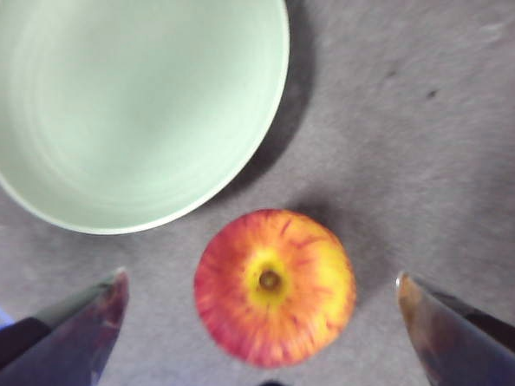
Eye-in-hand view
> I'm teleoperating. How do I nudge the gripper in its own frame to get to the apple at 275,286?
Travel 0.2 inches to the right, 0.7 inches down and 0.9 inches forward.
